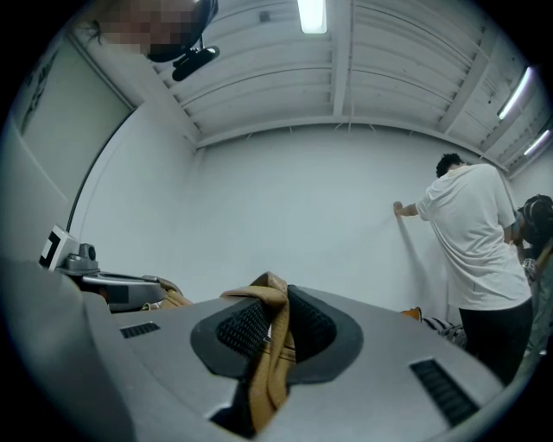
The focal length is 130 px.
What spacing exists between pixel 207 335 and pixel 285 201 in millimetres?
1238

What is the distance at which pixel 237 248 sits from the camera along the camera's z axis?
3.883 feet

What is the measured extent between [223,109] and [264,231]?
66.60 inches

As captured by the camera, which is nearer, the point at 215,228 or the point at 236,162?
the point at 215,228

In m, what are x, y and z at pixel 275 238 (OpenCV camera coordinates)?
(-0.025, 0.151, 1.156)

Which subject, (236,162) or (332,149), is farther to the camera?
(236,162)

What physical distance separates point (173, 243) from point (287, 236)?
1.371 metres

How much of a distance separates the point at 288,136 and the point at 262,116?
1.521 ft

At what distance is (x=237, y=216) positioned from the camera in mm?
1292

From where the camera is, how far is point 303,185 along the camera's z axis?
50.20 inches

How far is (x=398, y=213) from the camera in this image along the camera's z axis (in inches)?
37.26

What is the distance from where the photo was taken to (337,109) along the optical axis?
1.169 metres

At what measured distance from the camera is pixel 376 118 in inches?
45.73

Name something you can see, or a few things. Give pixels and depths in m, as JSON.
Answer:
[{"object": "wall", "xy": [302, 216], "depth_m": 1.177}]

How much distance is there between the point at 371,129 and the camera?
1.348 metres

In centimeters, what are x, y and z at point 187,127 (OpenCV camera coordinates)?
(-126.4, -131.7, 135.8)

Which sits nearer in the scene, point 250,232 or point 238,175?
point 250,232

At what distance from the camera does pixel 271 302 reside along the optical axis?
8.5 cm
